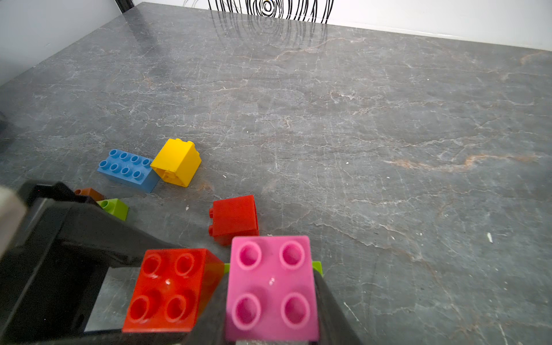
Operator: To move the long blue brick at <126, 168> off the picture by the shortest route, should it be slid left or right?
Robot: left
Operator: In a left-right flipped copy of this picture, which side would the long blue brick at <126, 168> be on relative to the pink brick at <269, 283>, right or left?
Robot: right
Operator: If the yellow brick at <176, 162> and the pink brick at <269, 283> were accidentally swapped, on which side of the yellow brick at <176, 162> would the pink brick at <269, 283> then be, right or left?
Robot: left
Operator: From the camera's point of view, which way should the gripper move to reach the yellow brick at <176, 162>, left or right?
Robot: left
